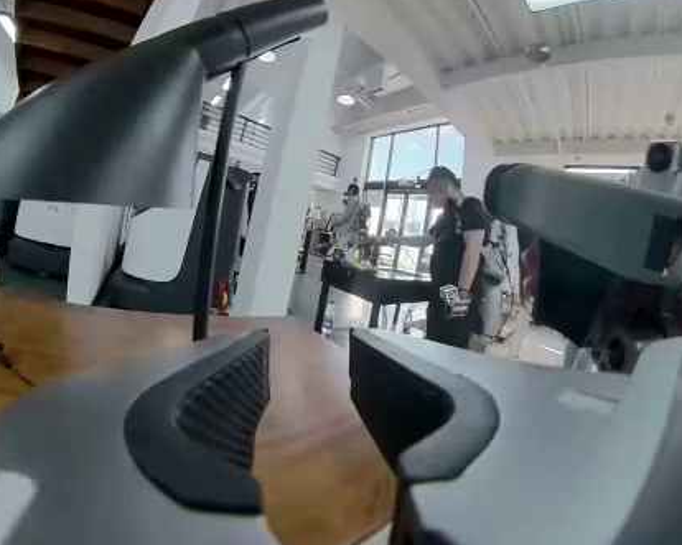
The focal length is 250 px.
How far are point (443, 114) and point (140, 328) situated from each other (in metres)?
3.14

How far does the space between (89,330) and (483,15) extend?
278.4cm

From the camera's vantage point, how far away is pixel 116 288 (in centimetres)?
115.3

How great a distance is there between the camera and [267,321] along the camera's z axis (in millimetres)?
773

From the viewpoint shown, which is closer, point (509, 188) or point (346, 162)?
point (509, 188)

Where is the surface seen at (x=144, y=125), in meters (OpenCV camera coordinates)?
(-0.093, -0.066, 0.081)

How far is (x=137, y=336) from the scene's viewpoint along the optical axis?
44.1cm

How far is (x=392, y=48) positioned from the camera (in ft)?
5.10

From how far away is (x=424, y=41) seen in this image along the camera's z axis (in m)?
1.62

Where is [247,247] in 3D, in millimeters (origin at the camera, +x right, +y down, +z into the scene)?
(-500, -122, 1279)

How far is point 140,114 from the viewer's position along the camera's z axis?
0.08 meters

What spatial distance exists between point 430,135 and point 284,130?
21.877 ft

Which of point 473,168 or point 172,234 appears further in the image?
point 473,168

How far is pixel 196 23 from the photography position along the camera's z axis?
0.302 ft

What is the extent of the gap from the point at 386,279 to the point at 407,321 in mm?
700

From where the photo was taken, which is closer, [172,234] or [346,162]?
[172,234]

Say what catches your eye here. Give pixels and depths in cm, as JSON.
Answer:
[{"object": "stem", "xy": [213, 204], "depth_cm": 15.8}]

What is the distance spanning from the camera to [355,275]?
58.59 inches
